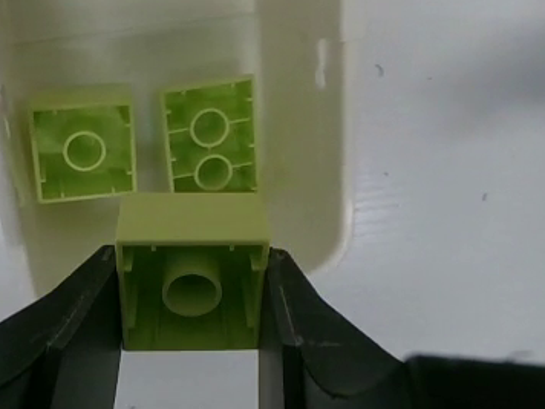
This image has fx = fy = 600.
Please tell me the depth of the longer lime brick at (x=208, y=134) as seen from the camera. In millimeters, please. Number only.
197

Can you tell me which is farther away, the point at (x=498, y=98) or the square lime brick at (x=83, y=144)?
point at (x=498, y=98)

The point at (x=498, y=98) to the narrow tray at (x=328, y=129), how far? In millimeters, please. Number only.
116

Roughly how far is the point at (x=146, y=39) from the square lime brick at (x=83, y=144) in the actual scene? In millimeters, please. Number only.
42

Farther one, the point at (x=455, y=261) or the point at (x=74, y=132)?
point at (x=455, y=261)

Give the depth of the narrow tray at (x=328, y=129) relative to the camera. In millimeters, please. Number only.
180

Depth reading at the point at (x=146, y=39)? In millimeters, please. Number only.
195

